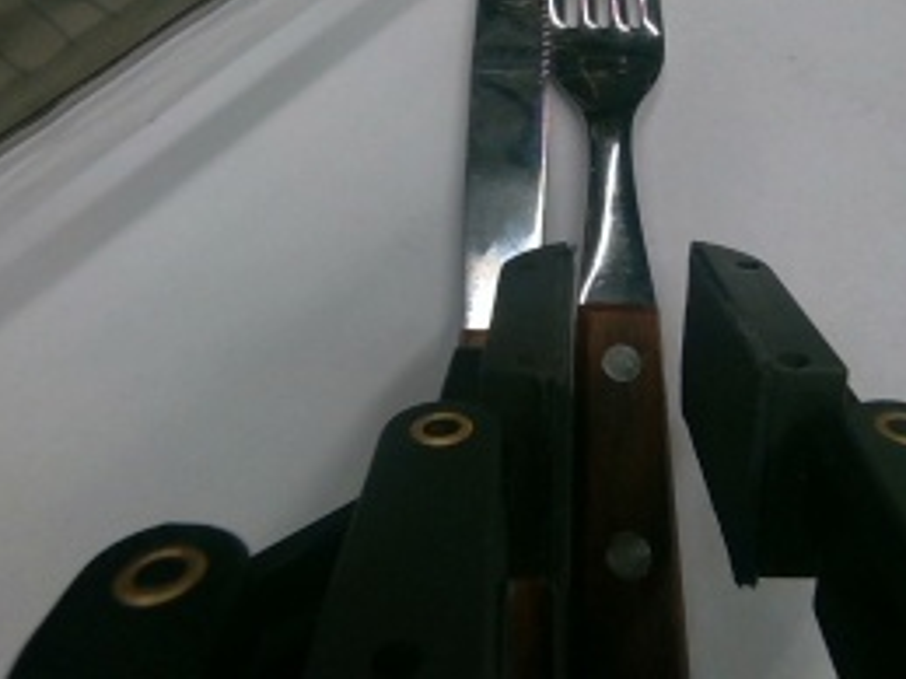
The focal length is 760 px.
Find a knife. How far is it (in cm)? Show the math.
Location: (508, 103)
Opposite edges: (468, 146), (545, 153)
Size in the image = √((545 - 468)² + (153 - 146)²) = 77 px
True size ≈ 1.4 cm
Depth = focal length · true size / size in the image = 760 · 1.4 / 77 = 13.8 cm
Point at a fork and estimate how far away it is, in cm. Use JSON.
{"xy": [613, 68], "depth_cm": 14.8}
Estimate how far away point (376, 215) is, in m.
0.135
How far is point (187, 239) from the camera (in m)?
0.133
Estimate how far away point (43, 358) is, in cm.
12.3
